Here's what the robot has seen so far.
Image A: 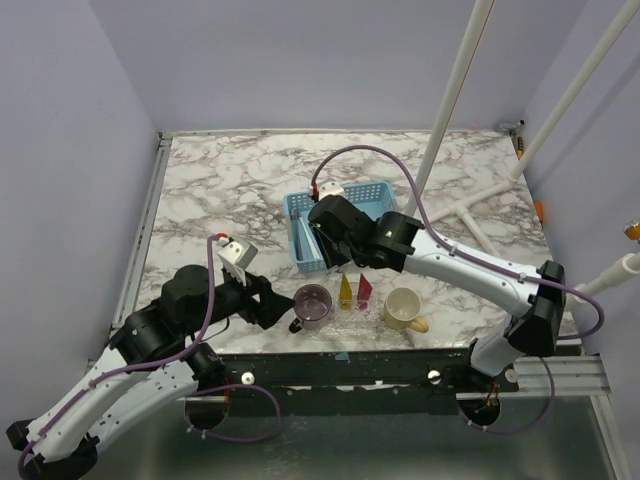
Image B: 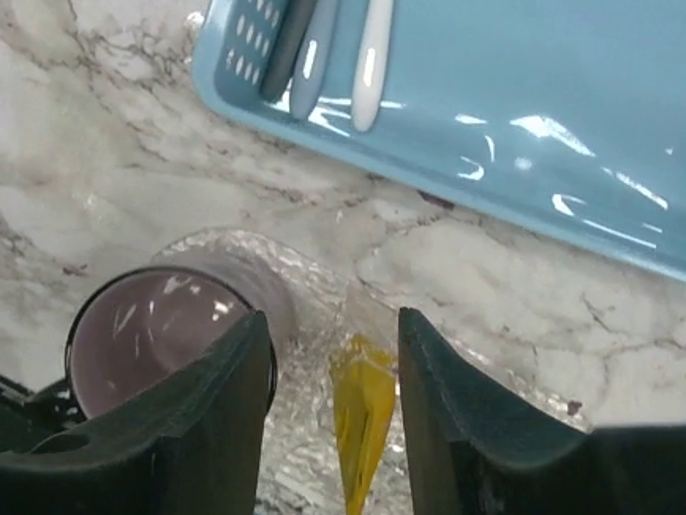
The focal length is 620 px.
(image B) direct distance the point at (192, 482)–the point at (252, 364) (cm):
4
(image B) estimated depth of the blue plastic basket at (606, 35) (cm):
32
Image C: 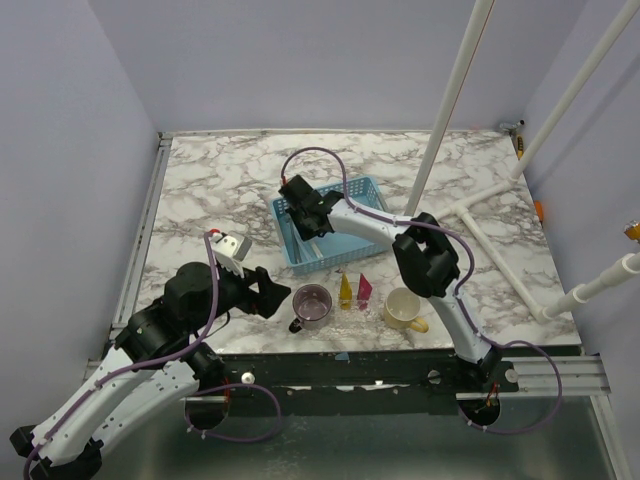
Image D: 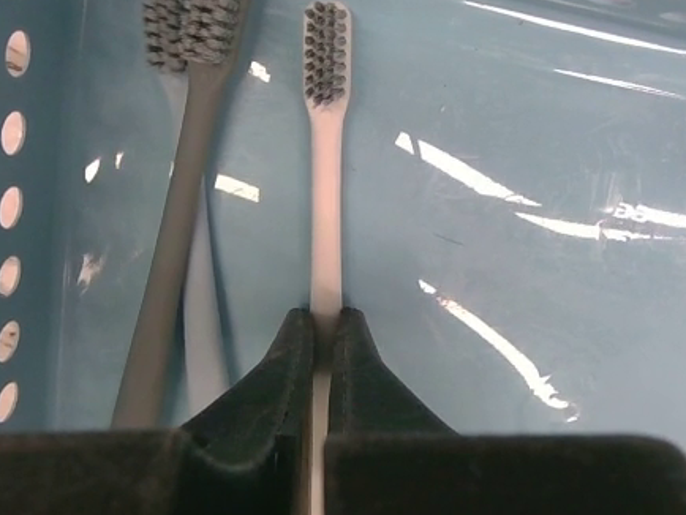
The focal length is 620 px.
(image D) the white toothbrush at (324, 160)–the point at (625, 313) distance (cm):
9
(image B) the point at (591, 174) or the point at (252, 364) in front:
point at (252, 364)
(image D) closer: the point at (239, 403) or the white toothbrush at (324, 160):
point at (239, 403)
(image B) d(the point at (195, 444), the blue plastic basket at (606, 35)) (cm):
32
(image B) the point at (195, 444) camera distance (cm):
8
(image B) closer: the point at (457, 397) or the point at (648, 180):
point at (457, 397)
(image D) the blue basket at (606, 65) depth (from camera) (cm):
14
